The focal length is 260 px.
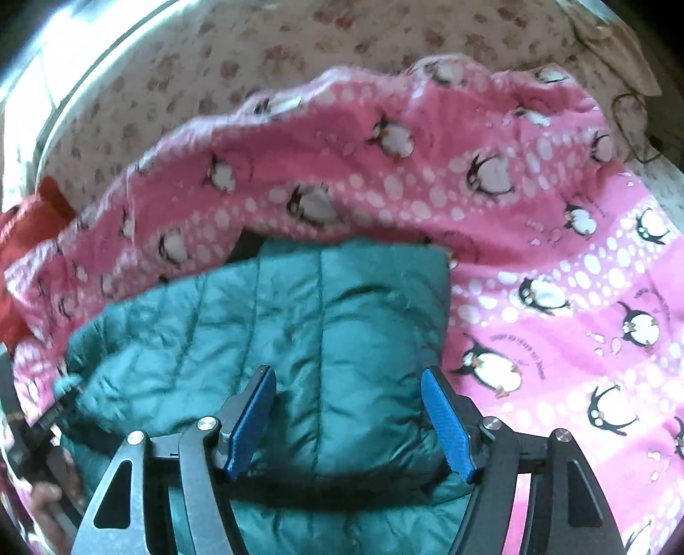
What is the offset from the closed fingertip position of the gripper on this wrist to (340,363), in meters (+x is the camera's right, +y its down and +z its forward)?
(-0.003, -0.006, -0.001)

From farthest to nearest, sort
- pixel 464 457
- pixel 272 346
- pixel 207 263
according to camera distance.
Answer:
pixel 207 263, pixel 272 346, pixel 464 457

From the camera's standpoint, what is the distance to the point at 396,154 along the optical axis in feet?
0.729

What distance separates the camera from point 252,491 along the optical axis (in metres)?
0.106

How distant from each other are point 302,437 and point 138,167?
0.360 metres

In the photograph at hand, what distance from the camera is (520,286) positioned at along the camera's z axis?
0.684 feet

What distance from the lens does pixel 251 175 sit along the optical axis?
0.789 feet

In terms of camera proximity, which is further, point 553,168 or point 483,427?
point 553,168

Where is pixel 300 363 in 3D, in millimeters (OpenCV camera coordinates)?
(-23, 32, 131)

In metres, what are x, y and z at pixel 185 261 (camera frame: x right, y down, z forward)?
(-0.199, -0.051, 0.284)

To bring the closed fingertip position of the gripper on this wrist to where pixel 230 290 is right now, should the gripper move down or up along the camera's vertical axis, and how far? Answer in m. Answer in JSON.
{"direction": "up", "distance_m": 0.045}

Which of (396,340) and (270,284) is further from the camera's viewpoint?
(270,284)

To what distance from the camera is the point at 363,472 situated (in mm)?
95

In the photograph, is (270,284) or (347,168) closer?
(270,284)

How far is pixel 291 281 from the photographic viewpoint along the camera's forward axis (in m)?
0.176

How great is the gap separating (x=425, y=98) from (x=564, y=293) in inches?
9.36

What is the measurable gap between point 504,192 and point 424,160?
0.298ft

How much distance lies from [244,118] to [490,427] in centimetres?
29.9

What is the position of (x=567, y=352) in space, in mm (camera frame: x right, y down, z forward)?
(180, 41, 154)

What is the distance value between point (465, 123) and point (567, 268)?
0.187 metres

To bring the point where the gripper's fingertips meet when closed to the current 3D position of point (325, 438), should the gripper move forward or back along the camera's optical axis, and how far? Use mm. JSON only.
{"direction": "back", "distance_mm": 25}

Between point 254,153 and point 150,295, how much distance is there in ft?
0.575

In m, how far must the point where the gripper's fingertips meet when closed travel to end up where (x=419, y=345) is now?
0.043

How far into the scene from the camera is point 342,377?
0.405 feet

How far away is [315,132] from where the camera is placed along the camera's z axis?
8.43 inches

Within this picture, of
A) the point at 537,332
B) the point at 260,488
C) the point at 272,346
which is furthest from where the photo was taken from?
the point at 537,332

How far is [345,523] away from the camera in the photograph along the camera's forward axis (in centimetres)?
9.3
